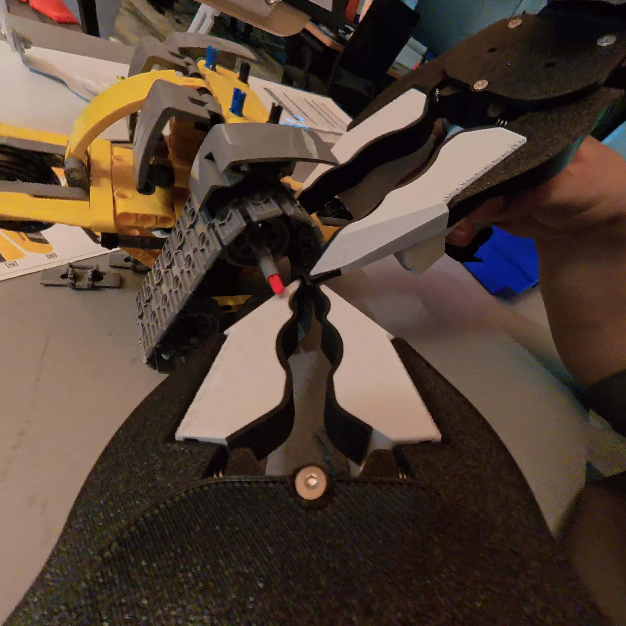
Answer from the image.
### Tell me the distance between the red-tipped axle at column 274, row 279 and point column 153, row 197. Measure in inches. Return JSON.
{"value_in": 2.9}

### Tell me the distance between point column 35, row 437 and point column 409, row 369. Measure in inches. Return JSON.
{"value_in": 6.4}

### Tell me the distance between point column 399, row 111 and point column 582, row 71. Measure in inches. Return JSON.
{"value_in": 2.8}

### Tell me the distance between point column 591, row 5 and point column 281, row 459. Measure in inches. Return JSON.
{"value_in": 10.1}

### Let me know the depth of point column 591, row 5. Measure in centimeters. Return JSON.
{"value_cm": 11.1}

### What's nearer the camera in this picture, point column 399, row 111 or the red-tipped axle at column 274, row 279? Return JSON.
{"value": "red-tipped axle at column 274, row 279"}

